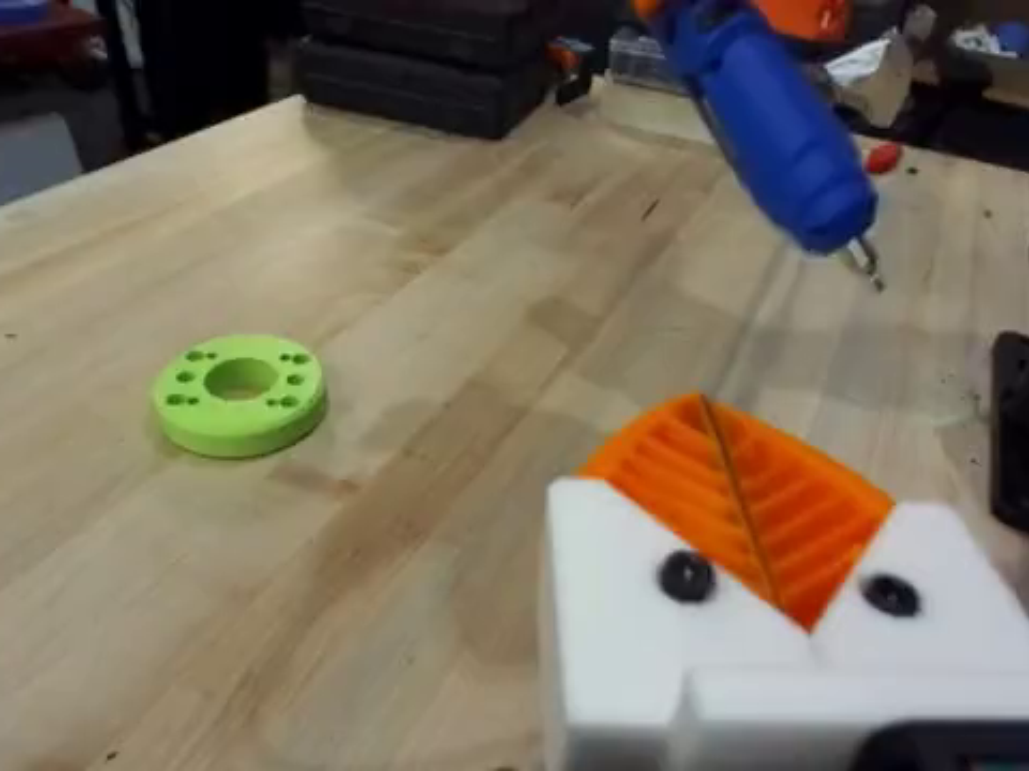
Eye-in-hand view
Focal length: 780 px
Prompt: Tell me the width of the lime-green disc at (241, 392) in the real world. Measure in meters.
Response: 0.089

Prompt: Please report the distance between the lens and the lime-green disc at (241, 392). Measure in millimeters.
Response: 441

